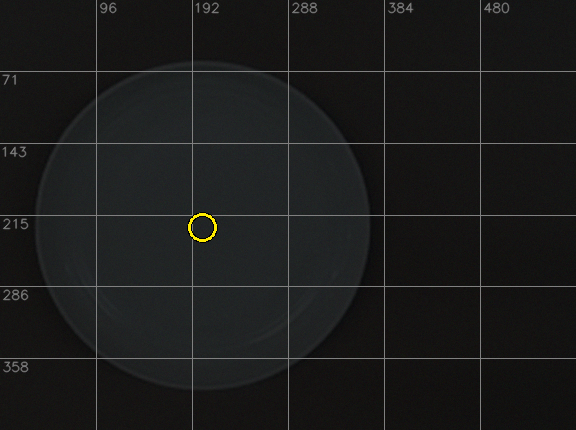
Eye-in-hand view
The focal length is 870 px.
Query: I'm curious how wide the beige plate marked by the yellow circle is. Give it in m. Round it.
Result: Probably around 0.20 meters.
